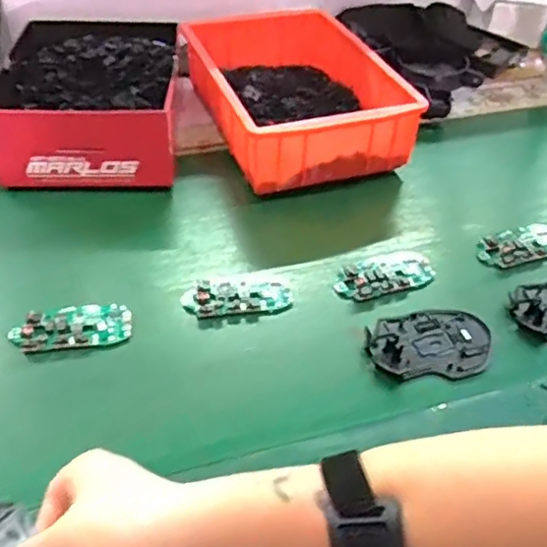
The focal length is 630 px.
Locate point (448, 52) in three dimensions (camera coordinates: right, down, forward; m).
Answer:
(0.251, -0.318, 0.910)

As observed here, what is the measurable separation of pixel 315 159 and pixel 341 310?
7.28 inches

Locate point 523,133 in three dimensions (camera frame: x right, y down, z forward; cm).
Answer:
(38.3, -21.4, 96.6)

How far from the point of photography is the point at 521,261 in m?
0.65

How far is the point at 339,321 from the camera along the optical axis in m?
0.57

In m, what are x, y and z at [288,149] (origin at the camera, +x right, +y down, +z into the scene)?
(0.016, -0.130, 0.662)

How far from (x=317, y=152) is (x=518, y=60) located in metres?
0.47

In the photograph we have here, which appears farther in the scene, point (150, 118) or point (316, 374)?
point (150, 118)

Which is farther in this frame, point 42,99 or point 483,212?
point 483,212

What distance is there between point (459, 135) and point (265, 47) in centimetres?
37.5

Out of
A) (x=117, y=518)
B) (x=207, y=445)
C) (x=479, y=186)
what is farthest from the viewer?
(x=479, y=186)

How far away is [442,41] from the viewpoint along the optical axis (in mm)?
914

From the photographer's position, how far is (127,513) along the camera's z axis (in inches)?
13.30

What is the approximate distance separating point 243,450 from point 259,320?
0.12 metres

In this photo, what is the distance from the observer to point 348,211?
1.02 m

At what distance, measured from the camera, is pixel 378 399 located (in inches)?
20.81

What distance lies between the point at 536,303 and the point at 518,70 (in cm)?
50.4

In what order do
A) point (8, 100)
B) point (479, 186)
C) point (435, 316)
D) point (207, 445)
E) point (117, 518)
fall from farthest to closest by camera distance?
point (479, 186)
point (8, 100)
point (435, 316)
point (207, 445)
point (117, 518)

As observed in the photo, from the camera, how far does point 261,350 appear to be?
0.55 m

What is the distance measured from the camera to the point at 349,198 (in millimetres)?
1002

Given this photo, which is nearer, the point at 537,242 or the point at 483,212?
the point at 537,242

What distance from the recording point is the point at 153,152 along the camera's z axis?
66.5cm

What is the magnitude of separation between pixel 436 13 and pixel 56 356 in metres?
0.76
